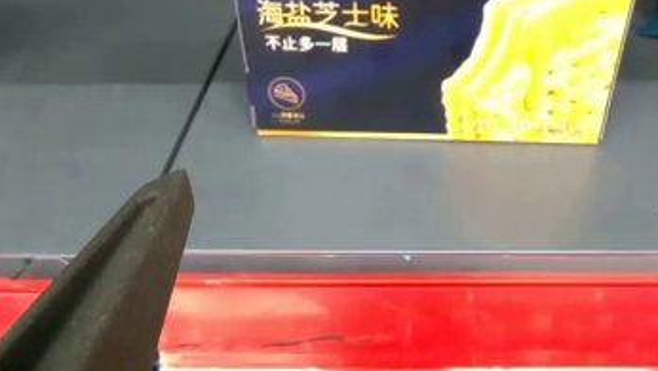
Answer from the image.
Q: Tell me how far into the scene the point at (168, 196) sits, measured from the camera.
A: Around 0.116m
Q: Depth estimate for the point at (622, 354), please.
A: Around 0.238m
Q: What's the z-distance of the dark blue box located at (440, 2) from the camera?
A: Around 0.280m
Q: Need depth of the point at (560, 156) from the camera.
A: Around 0.297m
Q: Relative to the camera, is the point at (495, 356) nearer than the point at (483, 35)? Write 1 for yes and 0 for no.
A: 1
Q: Could you estimate how far the point at (301, 71) is from the camera?
A: Around 0.305m
Q: What's the depth to the point at (46, 143)?
A: Around 0.321m
